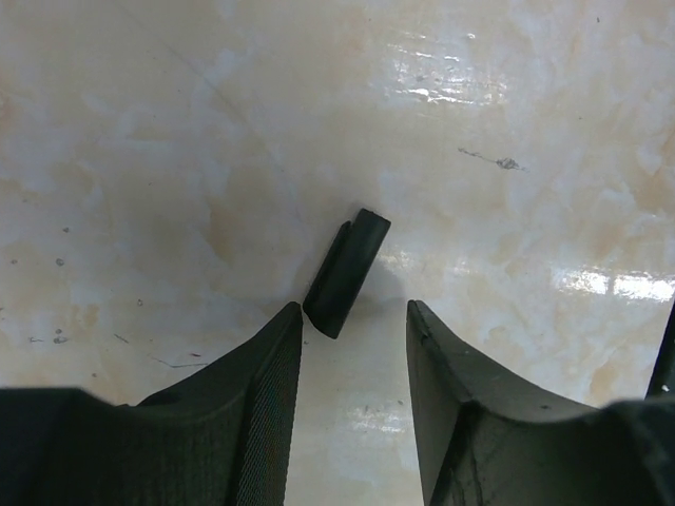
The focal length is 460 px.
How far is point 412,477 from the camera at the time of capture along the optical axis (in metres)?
0.174

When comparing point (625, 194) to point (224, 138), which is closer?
point (224, 138)

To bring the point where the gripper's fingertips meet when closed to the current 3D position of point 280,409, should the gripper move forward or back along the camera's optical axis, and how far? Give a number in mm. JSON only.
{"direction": "back", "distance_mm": 44}

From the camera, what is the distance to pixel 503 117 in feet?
0.491

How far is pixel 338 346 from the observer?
15.8 centimetres

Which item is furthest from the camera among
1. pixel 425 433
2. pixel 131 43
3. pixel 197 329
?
pixel 197 329

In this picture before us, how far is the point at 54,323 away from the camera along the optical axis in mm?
142

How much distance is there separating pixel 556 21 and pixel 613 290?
0.100 metres

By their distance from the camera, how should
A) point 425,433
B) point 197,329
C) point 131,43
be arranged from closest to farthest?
point 425,433
point 131,43
point 197,329

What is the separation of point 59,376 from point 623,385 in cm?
20.9

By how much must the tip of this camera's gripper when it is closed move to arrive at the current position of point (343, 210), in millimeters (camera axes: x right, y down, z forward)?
(-4, -33, -1)

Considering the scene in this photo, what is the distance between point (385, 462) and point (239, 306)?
0.082 meters

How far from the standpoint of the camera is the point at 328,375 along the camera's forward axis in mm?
160

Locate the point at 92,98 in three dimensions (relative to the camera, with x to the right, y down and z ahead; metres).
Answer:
(-0.069, -0.044, 0.130)

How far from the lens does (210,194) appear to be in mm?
141

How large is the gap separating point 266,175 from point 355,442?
101 millimetres

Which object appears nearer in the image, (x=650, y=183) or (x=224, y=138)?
(x=224, y=138)

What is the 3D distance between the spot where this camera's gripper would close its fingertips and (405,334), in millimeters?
22

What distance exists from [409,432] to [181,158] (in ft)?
0.410

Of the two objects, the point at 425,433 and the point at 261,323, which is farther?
the point at 261,323

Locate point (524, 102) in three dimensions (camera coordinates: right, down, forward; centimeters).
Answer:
(6.3, -5.0, 14.9)

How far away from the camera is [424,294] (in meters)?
0.159

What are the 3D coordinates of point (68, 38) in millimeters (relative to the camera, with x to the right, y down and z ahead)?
(-74, -59, 126)

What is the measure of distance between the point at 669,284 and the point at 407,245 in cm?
11.1

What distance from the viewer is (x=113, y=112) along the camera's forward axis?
13.2 cm

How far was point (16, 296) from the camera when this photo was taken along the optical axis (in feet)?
0.455

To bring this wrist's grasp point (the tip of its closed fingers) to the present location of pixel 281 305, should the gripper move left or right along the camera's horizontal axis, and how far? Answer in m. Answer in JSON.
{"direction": "left", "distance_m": 0.024}
